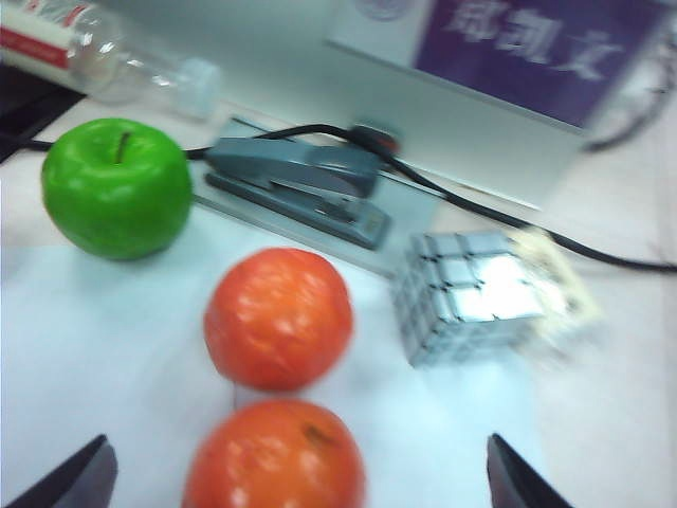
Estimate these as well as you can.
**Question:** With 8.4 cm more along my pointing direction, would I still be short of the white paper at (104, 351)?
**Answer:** yes

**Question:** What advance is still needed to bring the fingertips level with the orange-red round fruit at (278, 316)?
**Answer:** 10.6 cm

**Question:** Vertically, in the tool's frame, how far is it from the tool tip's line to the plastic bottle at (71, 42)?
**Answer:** up by 3.0 cm

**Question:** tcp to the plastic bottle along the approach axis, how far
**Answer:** 29.8 cm

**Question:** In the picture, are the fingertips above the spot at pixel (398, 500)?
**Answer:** yes

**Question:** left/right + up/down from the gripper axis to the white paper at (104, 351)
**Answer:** left by 12.7 cm / down by 10.5 cm

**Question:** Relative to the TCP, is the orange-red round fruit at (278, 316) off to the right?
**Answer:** no

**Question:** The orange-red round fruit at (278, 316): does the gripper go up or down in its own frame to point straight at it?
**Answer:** down

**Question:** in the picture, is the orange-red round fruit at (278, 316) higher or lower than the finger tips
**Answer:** higher

